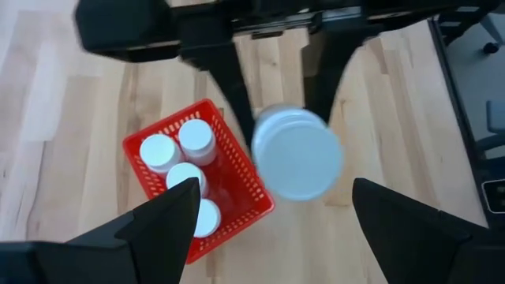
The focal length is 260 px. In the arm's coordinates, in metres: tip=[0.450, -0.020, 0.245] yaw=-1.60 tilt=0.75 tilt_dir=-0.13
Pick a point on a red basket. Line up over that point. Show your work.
Red basket: pixel (241, 196)
Going straight down, the gripper lands at: (278, 188)
Error right in the image ≈ -0.008 m
Error up in the image ≈ 0.040 m (measured in the arm's xy plane; from this camera angle, the point appears below the landing spot)
Image right, in the arm's axes = (cos(yaw), sin(yaw)) = (cos(-1.60), sin(-1.60)) = (-0.029, -1.000)
Image up, in the arm's axes = (-sin(yaw), cos(yaw)) = (1.000, -0.029)
Move = error right · image right + error up · image up = -0.008 · (-0.029, -1.000) + 0.040 · (1.000, -0.029) = (0.040, 0.007) m
Goal = tip + move = (0.450, -0.020) + (0.040, 0.007) = (0.490, -0.013) m
Distance to move = √(0.040² + 0.007²) = 0.041 m
Lined up before moving (within 0.02 m)? 0.041 ≥ 0.02, so no
